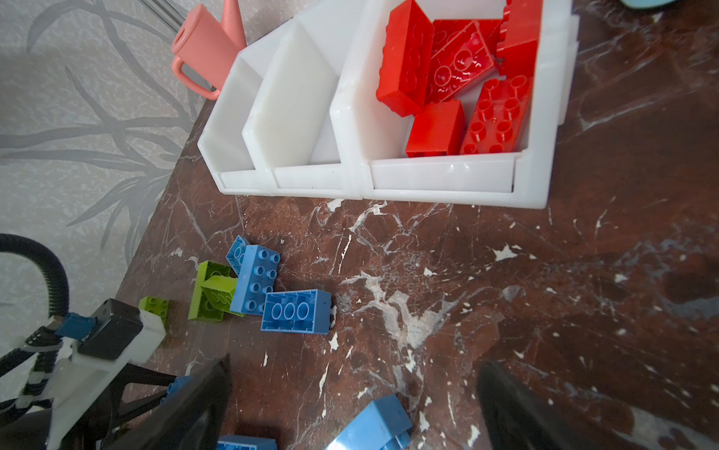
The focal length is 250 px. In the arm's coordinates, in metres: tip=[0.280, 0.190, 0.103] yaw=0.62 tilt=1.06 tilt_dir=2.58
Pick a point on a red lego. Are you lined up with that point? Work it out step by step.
Red lego: at (410, 30)
Spot straight below the gripper: (429, 367)
Gap right in the picture ≈ 0.041 m (measured in the arm's xy plane; from this camera angle, the point appears left of the landing spot)
Gap up in the picture ≈ 0.194 m
Picture right, in the arm's axes = (cos(yaw), sin(yaw)) = (cos(0.62), sin(0.62)) = (0.814, 0.581)
Picture up, in the arm's axes = (-sin(yaw), cos(yaw)) = (-0.581, 0.814)
Move = gap right × picture right + gap up × picture up = 0.041 × (0.814, 0.581) + 0.194 × (-0.581, 0.814) = (-0.079, 0.182) m
New position = tip + move = (0.280, 0.190) + (-0.079, 0.182) = (0.201, 0.372) m
Distance to move = √((-0.079)² + 0.182²) = 0.198 m
Lined up (within 0.02 m)? 0.198 ≥ 0.02, so no
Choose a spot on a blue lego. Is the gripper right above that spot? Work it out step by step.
Blue lego: at (296, 310)
Spot straight below the gripper: (429, 367)
Gap right in the picture ≈ -0.102 m
Gap up in the picture ≈ 0.041 m
Picture right, in the arm's axes = (cos(yaw), sin(yaw)) = (cos(0.62), sin(0.62)) = (0.814, 0.581)
Picture up, in the arm's axes = (-sin(yaw), cos(yaw)) = (-0.581, 0.814)
Move = gap right × picture right + gap up × picture up = -0.102 × (0.814, 0.581) + 0.041 × (-0.581, 0.814) = (-0.107, -0.026) m
New position = tip + move = (0.280, 0.190) + (-0.107, -0.026) = (0.173, 0.164) m
Distance to move = √((-0.107)² + (-0.026)²) = 0.110 m
Lined up (within 0.02 m)? 0.110 ≥ 0.02, so no
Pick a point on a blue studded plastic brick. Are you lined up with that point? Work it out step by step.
Blue studded plastic brick: at (260, 260)
Spot straight below the gripper: (429, 367)
Gap right in the picture ≈ -0.154 m
Gap up in the picture ≈ 0.093 m
Picture right, in the arm's axes = (cos(yaw), sin(yaw)) = (cos(0.62), sin(0.62)) = (0.814, 0.581)
Picture up, in the arm's axes = (-sin(yaw), cos(yaw)) = (-0.581, 0.814)
Move = gap right × picture right + gap up × picture up = -0.154 × (0.814, 0.581) + 0.093 × (-0.581, 0.814) = (-0.179, -0.014) m
New position = tip + move = (0.280, 0.190) + (-0.179, -0.014) = (0.101, 0.176) m
Distance to move = √((-0.179)² + (-0.014)²) = 0.180 m
Lined up (within 0.02 m)? 0.180 ≥ 0.02, so no
